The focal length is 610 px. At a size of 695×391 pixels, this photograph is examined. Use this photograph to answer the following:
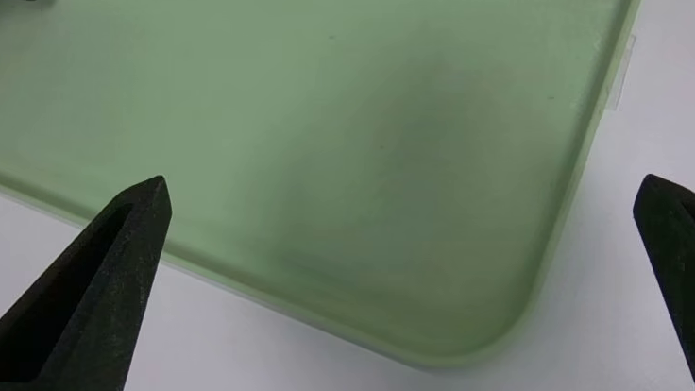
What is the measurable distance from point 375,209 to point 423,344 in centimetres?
5.4

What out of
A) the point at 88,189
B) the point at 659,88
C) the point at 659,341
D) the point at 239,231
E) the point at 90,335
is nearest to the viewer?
the point at 90,335

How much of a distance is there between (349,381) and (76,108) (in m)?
0.181

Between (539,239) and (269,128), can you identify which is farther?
(269,128)

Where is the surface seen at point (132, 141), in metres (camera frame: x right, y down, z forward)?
(-0.096, -0.024, 0.275)

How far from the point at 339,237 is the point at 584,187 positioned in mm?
92

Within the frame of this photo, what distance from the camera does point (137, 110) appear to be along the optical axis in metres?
0.279

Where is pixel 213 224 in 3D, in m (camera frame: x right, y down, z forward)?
(-0.055, 0.012, 0.254)

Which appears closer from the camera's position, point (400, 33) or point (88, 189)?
point (400, 33)

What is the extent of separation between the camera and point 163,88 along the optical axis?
0.278m

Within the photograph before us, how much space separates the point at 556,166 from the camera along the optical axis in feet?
0.727

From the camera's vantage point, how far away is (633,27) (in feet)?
0.751

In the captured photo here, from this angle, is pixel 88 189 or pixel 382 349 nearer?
pixel 382 349

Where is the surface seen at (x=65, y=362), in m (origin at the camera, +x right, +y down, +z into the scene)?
(-0.035, 0.021, 0.074)

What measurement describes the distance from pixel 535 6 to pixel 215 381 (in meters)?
0.192

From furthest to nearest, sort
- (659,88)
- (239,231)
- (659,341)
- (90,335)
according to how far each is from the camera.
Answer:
(239,231) → (659,88) → (659,341) → (90,335)

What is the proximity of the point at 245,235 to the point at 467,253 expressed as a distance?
8.9 centimetres

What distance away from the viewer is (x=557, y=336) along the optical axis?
0.208 meters

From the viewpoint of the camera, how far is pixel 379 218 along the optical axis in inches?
9.25

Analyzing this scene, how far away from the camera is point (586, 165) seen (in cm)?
22.0

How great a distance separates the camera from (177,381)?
0.793 feet

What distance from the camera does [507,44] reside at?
239mm

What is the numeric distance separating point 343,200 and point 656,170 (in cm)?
11.3
